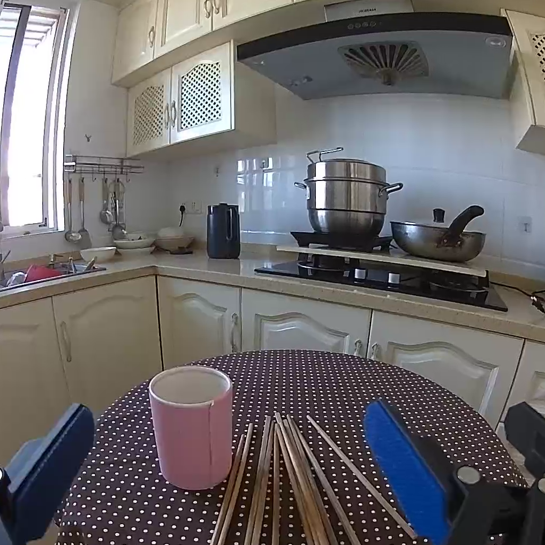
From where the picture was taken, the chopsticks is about 283 millimetres away.
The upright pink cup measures 78 millimetres across.
